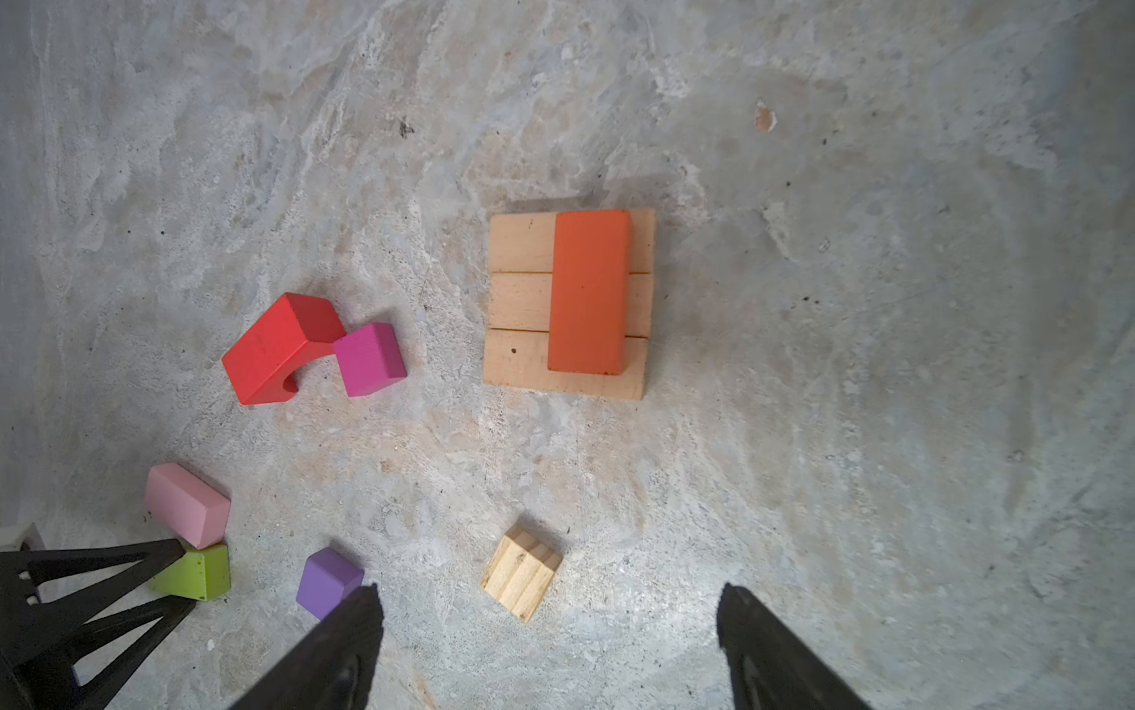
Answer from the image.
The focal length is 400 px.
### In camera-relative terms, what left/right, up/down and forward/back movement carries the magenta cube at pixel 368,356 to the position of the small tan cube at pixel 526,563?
right: 8.4 cm / down: 9.2 cm / back: 2.2 cm

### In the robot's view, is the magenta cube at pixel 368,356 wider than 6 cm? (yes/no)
no

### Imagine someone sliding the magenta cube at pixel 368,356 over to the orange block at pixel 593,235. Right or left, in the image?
right

